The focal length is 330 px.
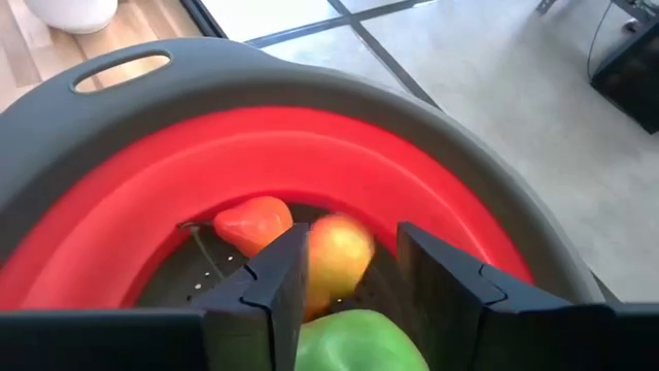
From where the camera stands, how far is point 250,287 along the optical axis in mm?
66

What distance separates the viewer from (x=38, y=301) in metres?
0.106

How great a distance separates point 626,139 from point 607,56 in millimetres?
573

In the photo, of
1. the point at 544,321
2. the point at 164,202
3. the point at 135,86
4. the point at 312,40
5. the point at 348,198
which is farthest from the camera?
the point at 312,40

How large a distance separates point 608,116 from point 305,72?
2384 mm

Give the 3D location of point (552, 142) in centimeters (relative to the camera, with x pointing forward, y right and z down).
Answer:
(169.0, 115.2, -21.3)

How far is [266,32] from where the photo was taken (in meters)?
1.690

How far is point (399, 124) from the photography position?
145mm

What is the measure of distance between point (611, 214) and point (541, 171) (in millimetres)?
360

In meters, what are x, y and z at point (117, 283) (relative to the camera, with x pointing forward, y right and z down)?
(0.130, -0.081, 0.039)

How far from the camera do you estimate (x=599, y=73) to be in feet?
6.300

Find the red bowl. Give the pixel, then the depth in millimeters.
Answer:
[308, 164], 159 millimeters

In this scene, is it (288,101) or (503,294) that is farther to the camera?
(288,101)

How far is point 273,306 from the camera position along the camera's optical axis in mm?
64

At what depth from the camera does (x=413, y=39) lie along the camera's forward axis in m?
1.887

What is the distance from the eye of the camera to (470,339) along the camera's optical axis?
0.206 ft

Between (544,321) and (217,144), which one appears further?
(217,144)

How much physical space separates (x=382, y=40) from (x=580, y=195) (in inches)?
49.12
